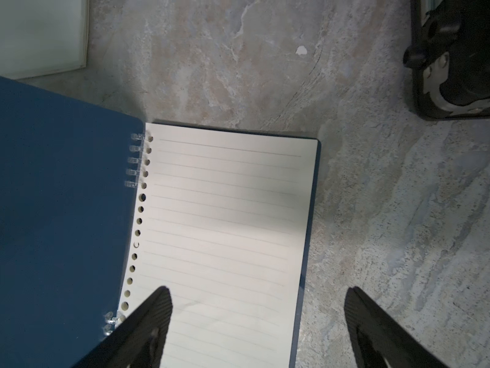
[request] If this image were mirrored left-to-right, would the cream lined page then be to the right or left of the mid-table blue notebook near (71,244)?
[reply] left
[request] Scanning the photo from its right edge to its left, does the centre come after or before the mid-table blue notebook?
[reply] before
